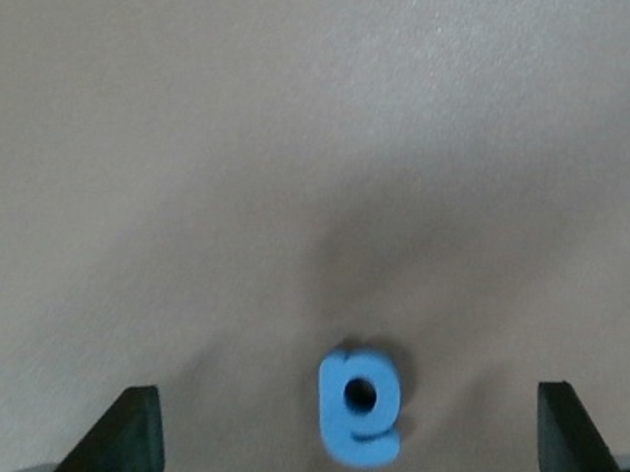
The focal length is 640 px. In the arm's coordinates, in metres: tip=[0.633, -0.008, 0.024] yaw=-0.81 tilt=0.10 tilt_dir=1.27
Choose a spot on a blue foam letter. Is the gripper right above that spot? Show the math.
Blue foam letter: pixel (362, 439)
Where the gripper would land: (359, 362)
Offset right in the image ≈ 0.000 m
Offset up in the image ≈ -0.023 m
Image right, in the arm's axes = (cos(yaw), sin(yaw)) = (cos(-0.81), sin(-0.81)) = (0.689, -0.724)
Image up, in the arm's axes = (-sin(yaw), cos(yaw)) = (0.724, 0.689)
Move = offset right · image right + offset up · image up = 0.000 · (0.689, -0.724) + (-0.023) · (0.724, 0.689) = (-0.017, -0.016) m
New position = tip + move = (0.633, -0.008) + (-0.017, -0.016) = (0.616, -0.024) m
Distance to move = √((-0.017)² + (-0.016)²) = 0.023 m
Lined up (within 0.02 m)? 0.023 ≥ 0.02, so no
